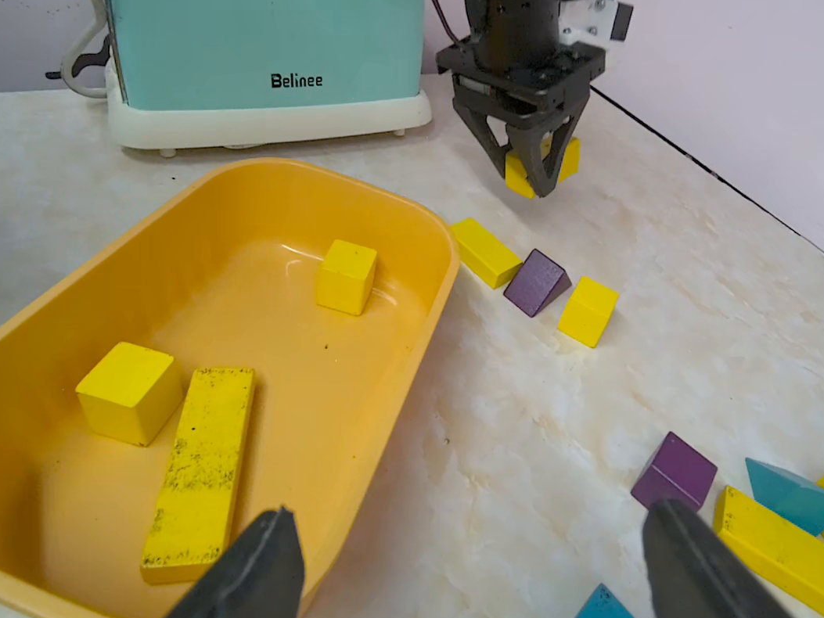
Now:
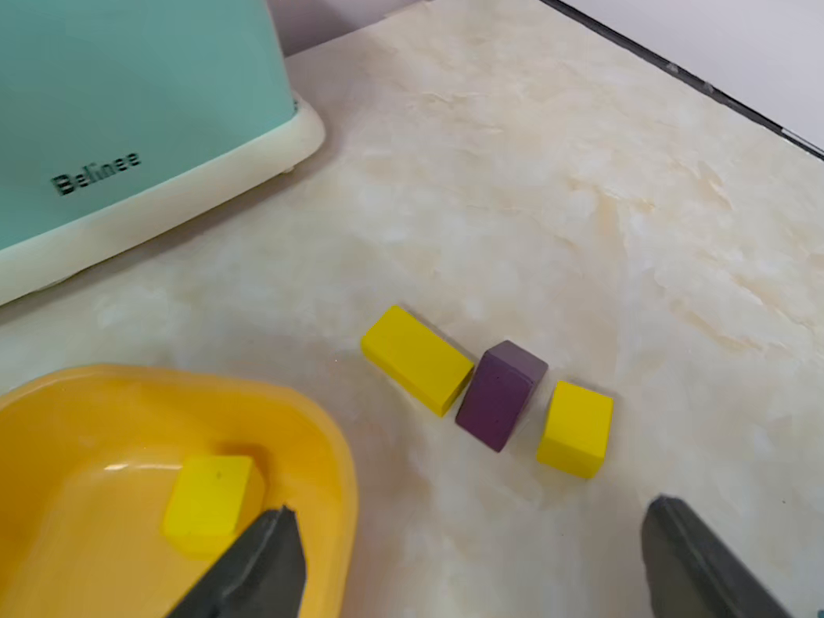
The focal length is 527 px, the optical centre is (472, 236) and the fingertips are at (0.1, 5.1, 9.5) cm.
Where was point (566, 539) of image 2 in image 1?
[572, 373]
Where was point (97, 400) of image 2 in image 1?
[290, 186]
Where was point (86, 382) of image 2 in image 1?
[289, 168]
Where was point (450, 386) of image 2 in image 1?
[503, 269]
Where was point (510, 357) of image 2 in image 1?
[546, 263]
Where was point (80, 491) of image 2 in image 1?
[253, 254]
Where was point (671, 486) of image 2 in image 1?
[650, 369]
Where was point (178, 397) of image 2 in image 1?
[344, 197]
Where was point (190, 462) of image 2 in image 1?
[334, 247]
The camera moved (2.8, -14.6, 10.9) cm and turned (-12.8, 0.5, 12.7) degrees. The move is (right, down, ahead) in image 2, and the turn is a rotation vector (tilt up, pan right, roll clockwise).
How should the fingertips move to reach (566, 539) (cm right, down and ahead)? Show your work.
Same point in image 1: (572, 373)
Lens distortion: small
Corrected for the turn = (572, 373) rotated by (12.8, -0.5, -12.7) degrees = (579, 229)
Disparity in y = 229 − 539 = -310 px
Pixels from centre = 229 − 236 = -7 px
Depth = (focal length × move down − pixels from centre × move ahead) ÷ disparity = (527 × (-14.6) − (-7) × 10.9) ÷ (-310) = (-7694.2 − (-76.3)) ÷ (-310) = -7617.9 ÷ (-310) = 24.6 cm
Right of the camera ≈ 4.4 cm
Down from the camera ≈ 13.3 cm
From the fingertips = (right, down, depth) − fingertips = (4.4, 13.3, 24.6) − (0.1, 5.1, 9.5) = (4.3, 8.2, 15.1) cm
Would closing now pinch that exact spot? no
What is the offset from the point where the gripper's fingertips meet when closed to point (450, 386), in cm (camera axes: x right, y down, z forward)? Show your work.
Same point in image 1: (503, 269)
Lens distortion: small
Corrected for the turn = (503, 269) rotated by (12.8, -0.5, -12.7) degrees = (492, 144)
Disparity in y = 144 − 386 = -242 px
Pixels from centre = 144 − 236 = -92 px
Depth = (focal length × move down − pixels from centre × move ahead) ÷ disparity = (527 × (-14.6) − (-92) × 10.9) ÷ (-242) = (-7694.2 − (-1002.8)) ÷ (-242) = -6691.4 ÷ (-242) = 27.7 cm
Right of the camera ≈ -1.1 cm
Down from the camera ≈ 7.3 cm
From the fingertips = (right, down, depth) − fingertips = (-1.1, 7.3, 27.7) − (0.1, 5.1, 9.5) = (-1.2, 2.2, 18.2) cm
Would closing now pinch that exact spot? no
